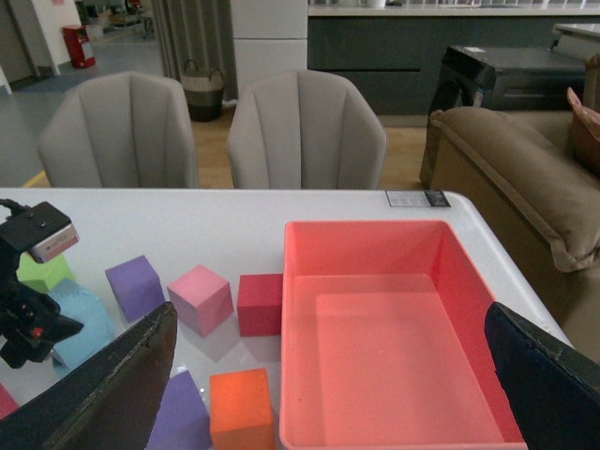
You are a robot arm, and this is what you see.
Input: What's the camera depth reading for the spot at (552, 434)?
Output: 7.6cm
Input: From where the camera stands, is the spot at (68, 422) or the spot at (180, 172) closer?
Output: the spot at (68, 422)
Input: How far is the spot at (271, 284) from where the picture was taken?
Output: 51.7cm
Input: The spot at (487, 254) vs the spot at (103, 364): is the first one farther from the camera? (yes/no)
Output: yes
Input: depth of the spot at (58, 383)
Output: 6.9cm
